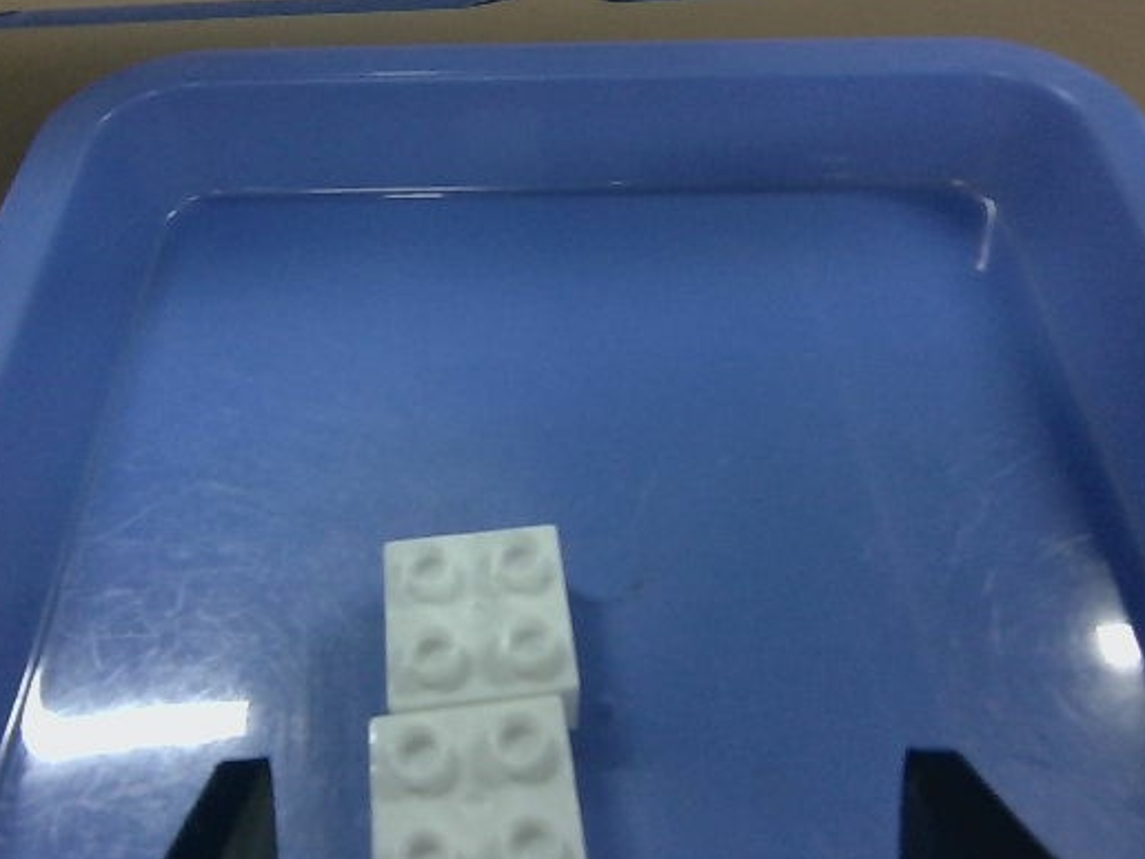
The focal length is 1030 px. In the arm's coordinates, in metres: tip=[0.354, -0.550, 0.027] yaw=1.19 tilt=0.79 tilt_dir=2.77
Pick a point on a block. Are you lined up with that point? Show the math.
Block: pixel (480, 840)
Going straight down, the gripper lands at: (582, 795)
Gap right in the image ≈ -0.017 m
Gap up in the image ≈ -0.007 m
Image right, in the arm's axes = (cos(yaw), sin(yaw)) = (cos(1.19), sin(1.19)) = (0.372, 0.928)
Image up, in the arm's axes = (-sin(yaw), cos(yaw)) = (-0.928, 0.372)
Move = gap right × image right + gap up × image up = -0.017 × (0.372, 0.928) + (-0.007) × (-0.928, 0.372) = (0.000, -0.018) m
Target = tip + move = (0.354, -0.550) + (0.000, -0.018) = (0.354, -0.568) m
Distance to move = √(0.000² + (-0.018)²) = 0.018 m
Lined up (within 0.02 m)? 0.018 < 0.02, so yes
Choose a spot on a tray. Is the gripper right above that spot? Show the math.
Tray: pixel (828, 329)
Going straight down, the gripper lands at: (582, 795)
Gap right in the image ≈ 0.066 m
Gap up in the image ≈ 0.113 m
Image right, in the arm's axes = (cos(yaw), sin(yaw)) = (cos(1.19), sin(1.19)) = (0.372, 0.928)
Image up, in the arm's axes = (-sin(yaw), cos(yaw)) = (-0.928, 0.372)
Move = gap right × image right + gap up × image up = 0.066 × (0.372, 0.928) + 0.113 × (-0.928, 0.372) = (-0.080, 0.103) m
Target = tip + move = (0.354, -0.550) + (-0.080, 0.103) = (0.274, -0.447) m
Distance to move = √((-0.080)² + 0.103²) = 0.130 m
Lined up (within 0.02 m)? 0.130 ≥ 0.02, so no
